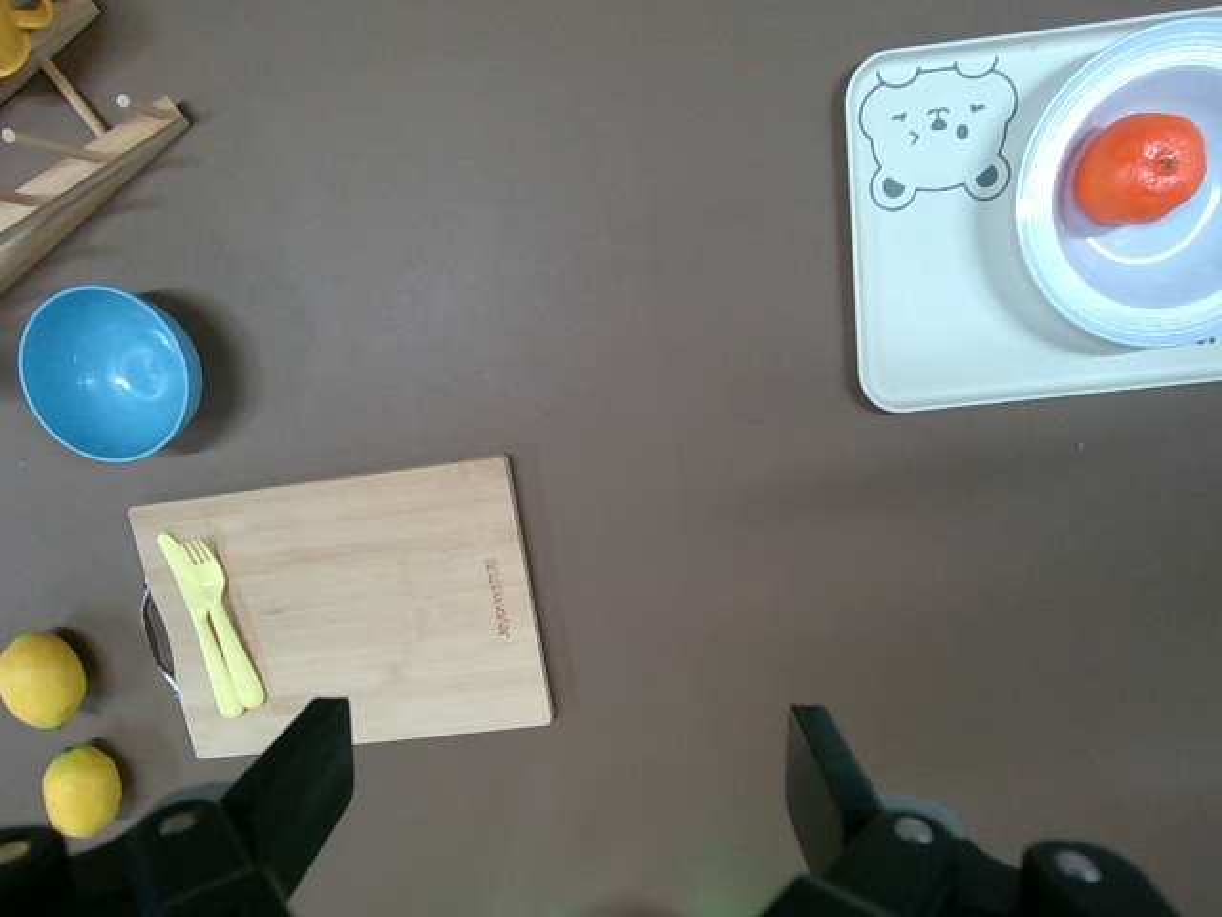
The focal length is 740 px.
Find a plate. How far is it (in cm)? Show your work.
Position in the image: (1125, 304)
Edges: (1117, 42), (1117, 341)
Size in the image = 341 − 42 = 299 px
Real size ≈ 21.3 cm
Depth = focal length × real size / size in the image = 740 × 21.3 / 299 = 52.7 cm
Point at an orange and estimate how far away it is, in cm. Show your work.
Position in the image: (1142, 165)
Edges: (1139, 113), (1139, 224)
Size in the image = 224 − 113 = 111 px
Real size ≈ 7.4 cm
Depth = focal length × real size / size in the image = 740 × 7.4 / 111 = 49.3 cm
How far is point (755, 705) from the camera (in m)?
0.643
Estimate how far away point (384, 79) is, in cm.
56.1
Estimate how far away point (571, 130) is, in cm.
56.3
